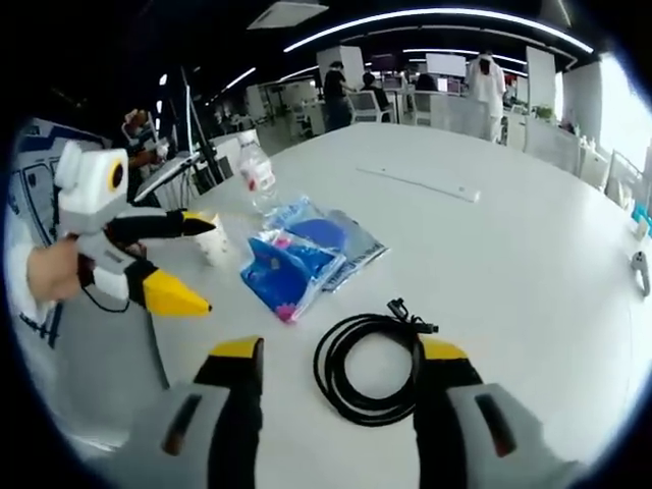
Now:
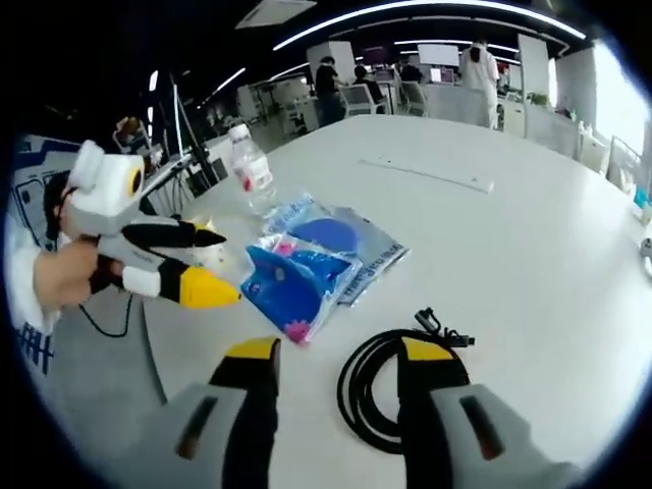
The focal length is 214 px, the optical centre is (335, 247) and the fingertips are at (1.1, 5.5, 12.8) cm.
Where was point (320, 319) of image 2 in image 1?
[306, 302]
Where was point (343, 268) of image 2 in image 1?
[329, 260]
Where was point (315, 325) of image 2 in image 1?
[301, 307]
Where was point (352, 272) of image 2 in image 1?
[336, 264]
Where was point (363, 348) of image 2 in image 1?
[337, 328]
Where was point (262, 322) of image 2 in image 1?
[257, 304]
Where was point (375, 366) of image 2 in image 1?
[348, 344]
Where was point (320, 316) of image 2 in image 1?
[305, 299]
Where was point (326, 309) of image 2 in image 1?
[311, 293]
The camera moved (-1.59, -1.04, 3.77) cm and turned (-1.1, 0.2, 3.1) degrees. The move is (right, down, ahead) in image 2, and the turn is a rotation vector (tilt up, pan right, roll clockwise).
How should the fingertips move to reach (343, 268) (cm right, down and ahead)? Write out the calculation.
Same point in image 1: (329, 260)
Lens distortion: small
Without the rotation = (329, 260) rotated by (1.1, -0.2, -3.1) degrees = (329, 256)
Shift in x = 329 - 343 = -14 px
Pixels from centre = 329 - 335 = -6 px
Depth = (focal length · move right - pixels from centre · move ahead) / shift = (214 · (-1.59) - (-6) · 3.77) / (-14) = (-340.26 - (-22.62)) / (-14) = -317.64 / (-14) = 22.7 cm
Right of the camera = (x - centre x) · depth / focal length = (343 - 335) · 22.7 / 214 = 0.8 cm
Down from the camera = (y - centre y) · depth / focal length = (268 - 247) · 22.7 / 214 = 2.2 cm
Offset = (right, down, depth) - fingertips = (0.8, 2.2, 22.7) - (1.1, 5.5, 12.8) = (-0.3, -3.3, 9.9) cm
If I closed now, would that point be between the fingertips? no
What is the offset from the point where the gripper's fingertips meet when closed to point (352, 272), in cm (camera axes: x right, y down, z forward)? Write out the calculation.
Same point in image 1: (336, 264)
Lens distortion: small
Without the rotation = (336, 264) rotated by (1.1, -0.2, -3.1) degrees = (336, 260)
Shift in x = 336 - 352 = -16 px
Pixels from centre = 336 - 335 = 1 px
Depth = (focal length · move right - pixels from centre · move ahead) / shift = (214 · (-1.59) - 1 · 3.77) / (-16) = (-340.26 - 3.77) / (-16) = -344.03 / (-16) = 21.5 cm
Right of the camera = (x - centre x) · depth / focal length = (352 - 335) · 21.5 / 214 = 1.7 cm
Down from the camera = (y - centre y) · depth / focal length = (272 - 247) · 21.5 / 214 = 2.5 cm
Offset = (right, down, depth) - fingertips = (1.7, 2.5, 21.5) - (1.1, 5.5, 12.8) = (0.6, -3.0, 8.7) cm
If I closed now, would that point be between the fingertips? no
